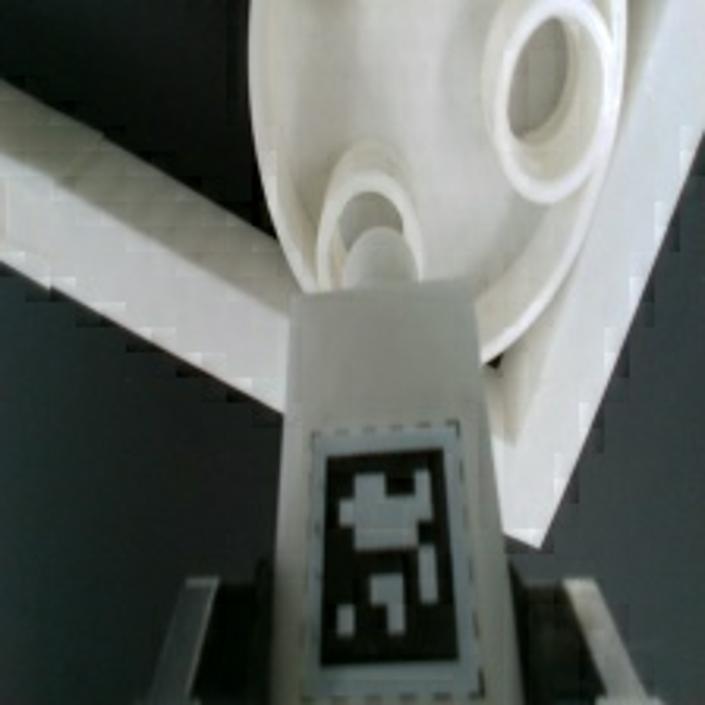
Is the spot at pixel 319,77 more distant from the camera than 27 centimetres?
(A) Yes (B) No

(B) No

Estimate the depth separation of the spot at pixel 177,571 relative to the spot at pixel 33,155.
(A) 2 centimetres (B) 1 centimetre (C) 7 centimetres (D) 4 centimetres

(C) 7 centimetres

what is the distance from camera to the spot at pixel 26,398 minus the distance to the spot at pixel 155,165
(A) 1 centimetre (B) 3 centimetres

(B) 3 centimetres

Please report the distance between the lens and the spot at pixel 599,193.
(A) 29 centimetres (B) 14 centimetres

(B) 14 centimetres

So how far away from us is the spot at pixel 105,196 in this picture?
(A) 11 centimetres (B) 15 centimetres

(B) 15 centimetres

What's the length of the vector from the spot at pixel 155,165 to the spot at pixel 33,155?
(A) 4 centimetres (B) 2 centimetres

(A) 4 centimetres

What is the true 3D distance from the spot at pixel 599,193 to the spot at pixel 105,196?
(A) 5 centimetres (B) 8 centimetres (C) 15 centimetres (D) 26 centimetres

(C) 15 centimetres

